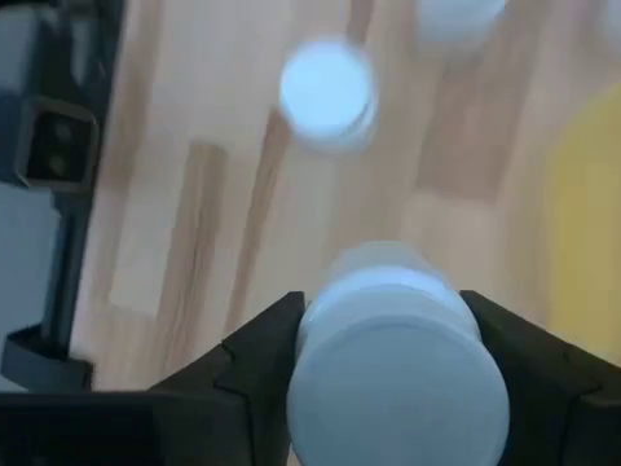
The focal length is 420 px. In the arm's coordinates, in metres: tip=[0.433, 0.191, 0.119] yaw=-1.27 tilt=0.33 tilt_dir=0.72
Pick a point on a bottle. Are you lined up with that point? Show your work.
Bottle: pixel (393, 356)
Going straight down, the gripper lands at: (382, 306)
Offset right in the image ≈ 0.004 m
Offset up in the image ≈ 0.003 m
Image right, in the arm's axes = (cos(yaw), sin(yaw)) = (cos(-1.27), sin(-1.27)) = (0.296, -0.955)
Image up, in the arm's axes = (-sin(yaw), cos(yaw)) = (0.955, 0.296)
Move = offset right · image right + offset up · image up = 0.004 · (0.296, -0.955) + 0.003 · (0.955, 0.296) = (0.004, -0.003) m
Goal = tip + move = (0.433, 0.191) + (0.004, -0.003) = (0.437, 0.188) m
Distance to move = √(0.004² + (-0.003)²) = 0.005 m
Lined up (within 0.02 m)? 0.005 < 0.02, so yes
